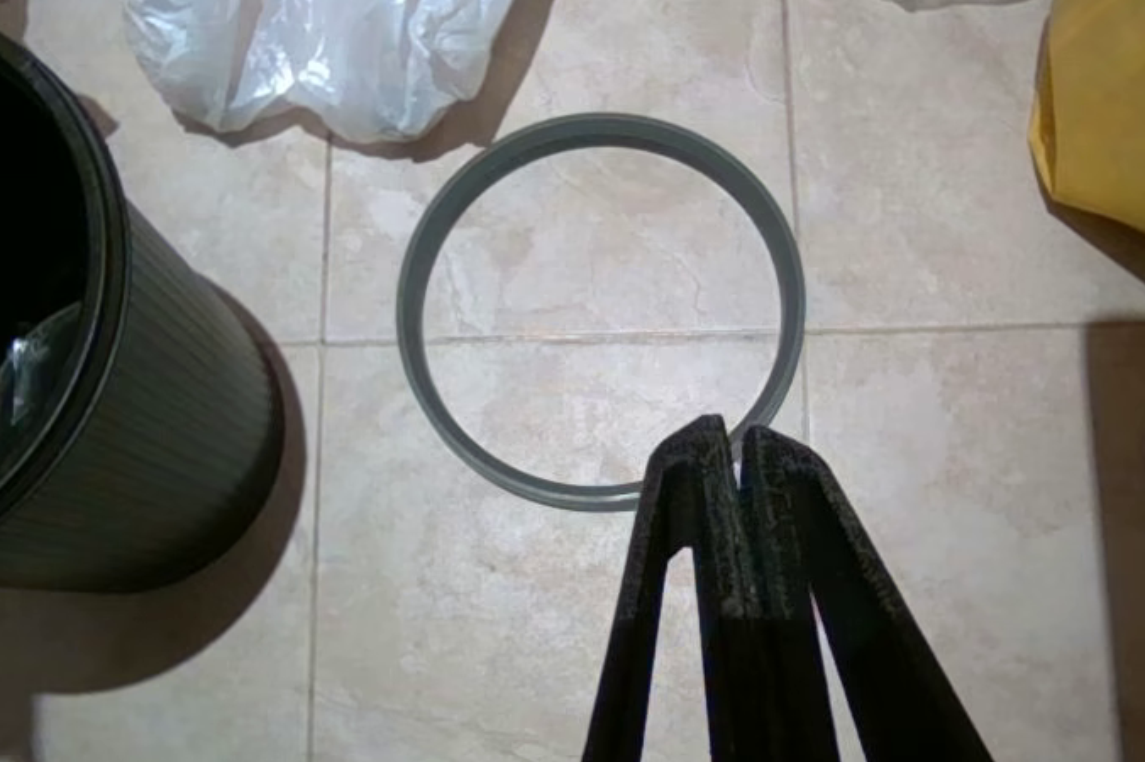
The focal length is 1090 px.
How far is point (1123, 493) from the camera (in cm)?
66.4
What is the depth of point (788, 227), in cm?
69.6
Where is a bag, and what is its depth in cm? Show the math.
Position in the image: (327, 12)
Edge pixels: (126, 16), (503, 16)
Apparent size = 503 - 126 = 377 px
Physical size ≈ 22.4 cm
Distance from the camera = focal length * physical size / apparent size = 1090 * 22.4 / 377 = 64.8 cm
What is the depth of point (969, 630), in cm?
65.9
